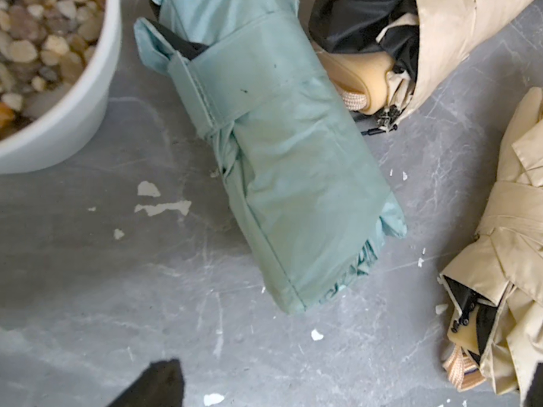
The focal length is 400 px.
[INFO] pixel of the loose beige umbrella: (461, 0)
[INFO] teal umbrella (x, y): (272, 136)
